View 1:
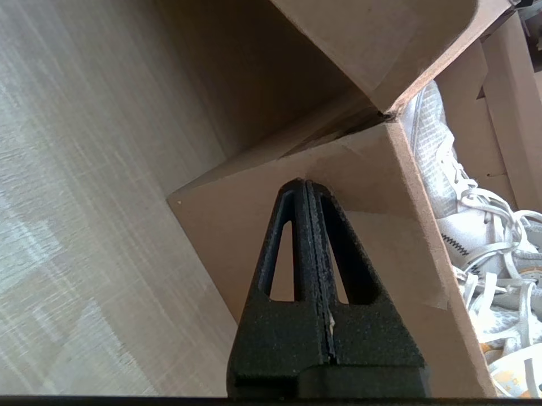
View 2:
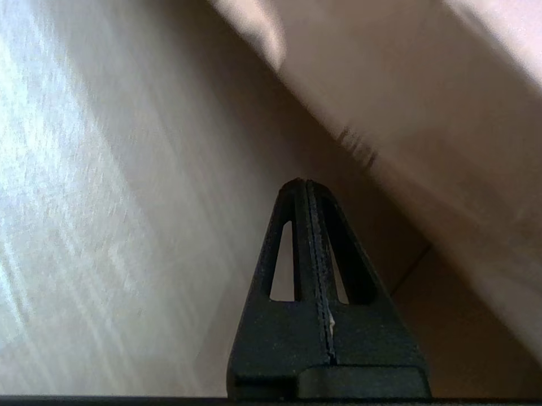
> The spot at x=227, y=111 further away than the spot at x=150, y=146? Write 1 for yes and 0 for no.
1
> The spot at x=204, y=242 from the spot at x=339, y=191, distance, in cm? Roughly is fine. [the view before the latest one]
9 cm
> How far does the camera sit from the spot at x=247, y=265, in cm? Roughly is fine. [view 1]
18 cm
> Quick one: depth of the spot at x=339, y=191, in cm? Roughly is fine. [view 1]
13 cm
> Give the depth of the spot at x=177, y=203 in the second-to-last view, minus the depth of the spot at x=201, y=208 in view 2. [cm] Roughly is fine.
3 cm
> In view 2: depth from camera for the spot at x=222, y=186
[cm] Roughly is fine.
18 cm
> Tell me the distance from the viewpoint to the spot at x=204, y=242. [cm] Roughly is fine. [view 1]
20 cm
